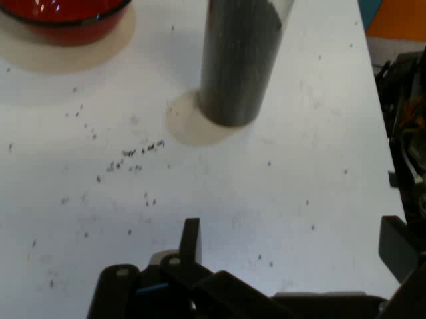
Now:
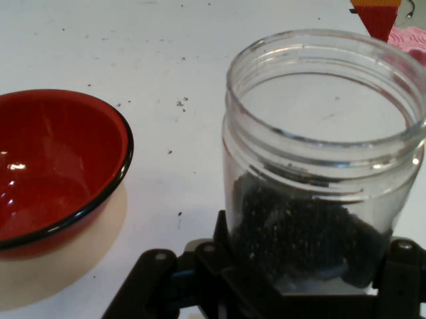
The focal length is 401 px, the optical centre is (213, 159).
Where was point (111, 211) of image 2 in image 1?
[125, 23]
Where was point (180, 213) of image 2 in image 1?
[172, 29]
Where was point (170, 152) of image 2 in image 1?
out of view
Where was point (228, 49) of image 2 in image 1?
out of view
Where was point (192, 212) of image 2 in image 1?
[180, 29]
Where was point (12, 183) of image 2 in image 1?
out of view
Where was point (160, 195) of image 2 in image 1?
[158, 16]
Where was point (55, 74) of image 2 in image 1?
out of view
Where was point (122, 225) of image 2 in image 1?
[133, 33]
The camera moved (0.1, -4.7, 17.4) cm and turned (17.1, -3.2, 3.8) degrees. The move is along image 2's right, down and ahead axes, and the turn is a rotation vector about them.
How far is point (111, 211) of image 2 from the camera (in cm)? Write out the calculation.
In image 1: (125, 23)
Lens distortion: small
With the camera's turn undone = (125, 23) rotated by (-17.1, 3.2, -3.8) degrees = (148, 153)
Parallax in y = 153 − 211 = -58 px
Pixels from centre = 153 − 159 = -6 px
Depth = (focal length × move down − pixels from centre × move ahead) / parallax = (401 × (-4.7) − (-6) × 17.4) / (-58) = (-1884.7 − (-104.4)) / (-58) = -1780.3 / (-58) = 30.7 cm
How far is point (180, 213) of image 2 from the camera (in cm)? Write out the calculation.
In image 1: (172, 29)
Lens distortion: small
With the camera's turn undone = (172, 29) rotated by (-17.1, 3.2, -3.8) degrees = (192, 155)
Parallax in y = 155 − 213 = -58 px
Pixels from centre = 155 − 159 = -4 px
Depth = (focal length × move down − pixels from centre × move ahead) / parallax = (401 × (-4.7) − (-4) × 17.4) / (-58) = (-1884.7 − (-69.6)) / (-58) = -1815.1 / (-58) = 31.3 cm
